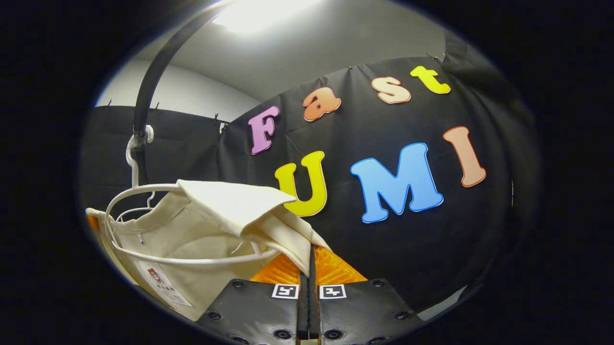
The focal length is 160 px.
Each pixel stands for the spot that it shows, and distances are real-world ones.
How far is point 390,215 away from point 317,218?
1.030 feet

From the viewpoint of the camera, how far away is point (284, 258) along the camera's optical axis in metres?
0.100

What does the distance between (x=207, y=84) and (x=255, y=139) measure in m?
1.891

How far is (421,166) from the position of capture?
489 mm

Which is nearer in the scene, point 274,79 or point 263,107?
point 263,107

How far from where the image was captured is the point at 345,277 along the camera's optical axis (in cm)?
7.4

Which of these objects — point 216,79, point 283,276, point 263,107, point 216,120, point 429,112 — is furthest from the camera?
point 216,79

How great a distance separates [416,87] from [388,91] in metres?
0.173

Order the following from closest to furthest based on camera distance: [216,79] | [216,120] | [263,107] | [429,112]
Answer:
[429,112], [263,107], [216,120], [216,79]

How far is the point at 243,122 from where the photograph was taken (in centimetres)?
102.1

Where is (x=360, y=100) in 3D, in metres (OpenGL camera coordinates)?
(0.255, 0.422, -0.643)

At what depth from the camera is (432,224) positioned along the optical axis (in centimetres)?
43.5

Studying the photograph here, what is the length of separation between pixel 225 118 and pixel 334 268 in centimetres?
233.1

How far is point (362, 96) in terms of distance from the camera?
0.641 m

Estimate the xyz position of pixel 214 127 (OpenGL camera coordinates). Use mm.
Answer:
(-802, 473, -1066)

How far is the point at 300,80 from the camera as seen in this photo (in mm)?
1825

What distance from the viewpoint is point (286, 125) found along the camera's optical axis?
82.6 centimetres

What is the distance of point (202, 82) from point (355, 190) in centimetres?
262.4

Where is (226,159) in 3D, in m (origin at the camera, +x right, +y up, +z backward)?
(-0.586, 0.133, -0.976)

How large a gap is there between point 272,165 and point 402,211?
68.2 cm

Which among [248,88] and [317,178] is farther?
[248,88]

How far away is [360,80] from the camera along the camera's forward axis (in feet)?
2.156

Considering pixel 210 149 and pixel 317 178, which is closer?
pixel 317 178
